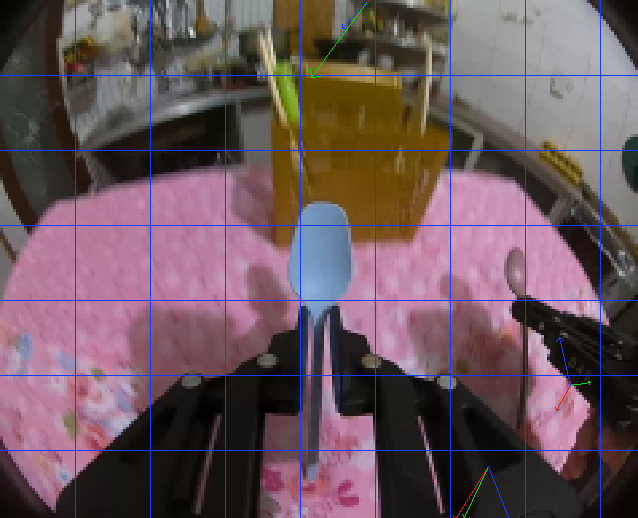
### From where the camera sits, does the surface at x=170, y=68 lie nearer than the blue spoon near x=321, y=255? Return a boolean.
false

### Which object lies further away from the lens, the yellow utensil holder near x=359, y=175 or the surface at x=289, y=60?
the surface at x=289, y=60

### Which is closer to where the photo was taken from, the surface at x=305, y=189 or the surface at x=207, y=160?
the surface at x=305, y=189

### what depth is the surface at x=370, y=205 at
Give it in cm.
22.1 cm

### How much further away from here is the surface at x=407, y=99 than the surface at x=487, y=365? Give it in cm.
92.5 cm

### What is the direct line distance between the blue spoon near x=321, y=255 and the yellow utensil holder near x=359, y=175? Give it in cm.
9.9 cm

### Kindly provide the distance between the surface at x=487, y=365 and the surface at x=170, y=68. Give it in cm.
148.6 cm

